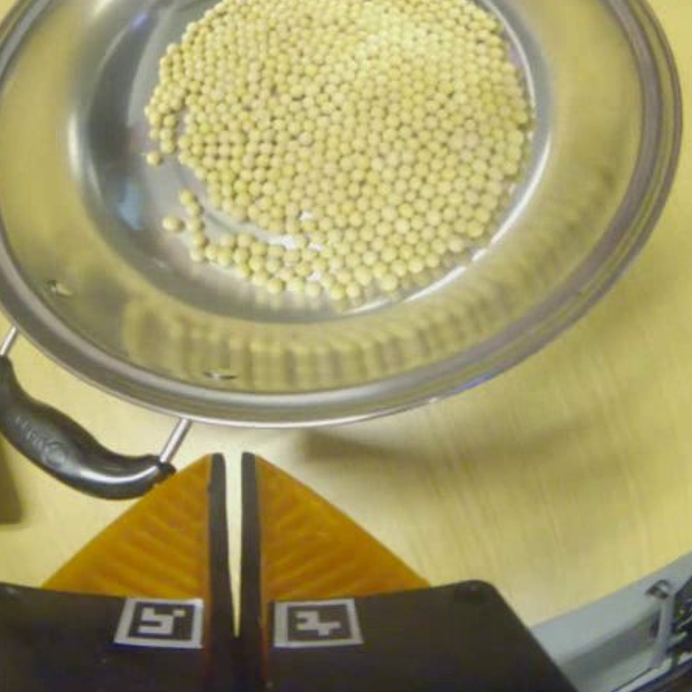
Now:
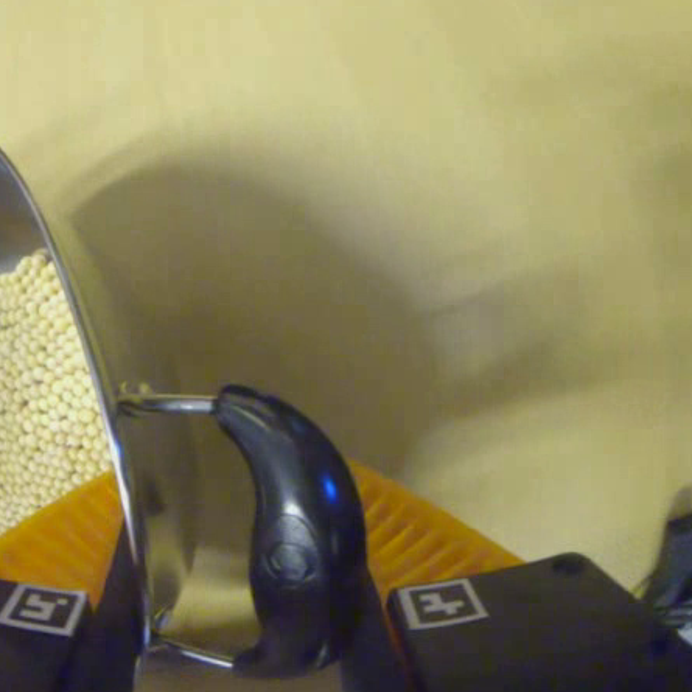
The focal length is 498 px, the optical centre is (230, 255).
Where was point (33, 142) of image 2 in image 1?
hidden
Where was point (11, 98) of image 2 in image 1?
hidden
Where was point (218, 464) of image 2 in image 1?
hidden
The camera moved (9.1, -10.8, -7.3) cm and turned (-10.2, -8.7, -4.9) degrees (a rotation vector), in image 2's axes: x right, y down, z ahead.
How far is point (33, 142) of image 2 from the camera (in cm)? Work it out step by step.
In image 1: hidden, so can't triangulate
Depth by eye ≈ 36.9 cm
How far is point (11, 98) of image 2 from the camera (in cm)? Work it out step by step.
In image 1: hidden, so can't triangulate
Depth by eye ≈ 39.7 cm
